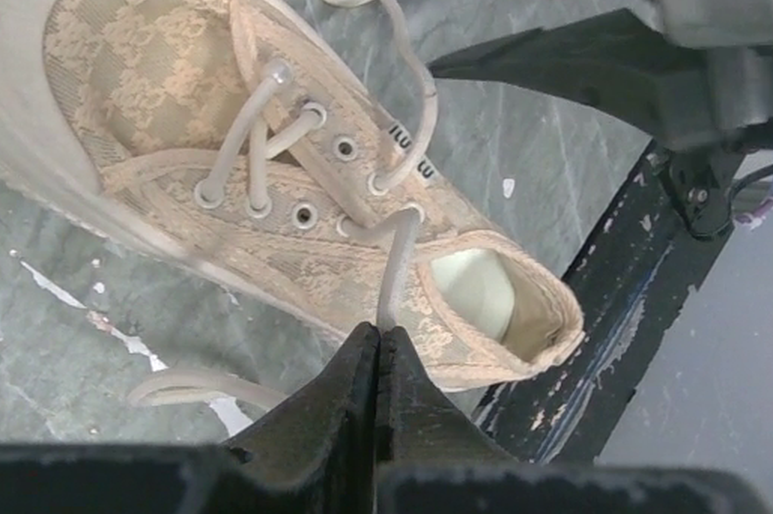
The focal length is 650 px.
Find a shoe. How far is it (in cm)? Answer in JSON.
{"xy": [98, 54], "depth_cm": 17.3}
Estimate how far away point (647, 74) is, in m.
0.173
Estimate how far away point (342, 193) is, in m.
0.212
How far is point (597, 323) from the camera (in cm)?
41.1
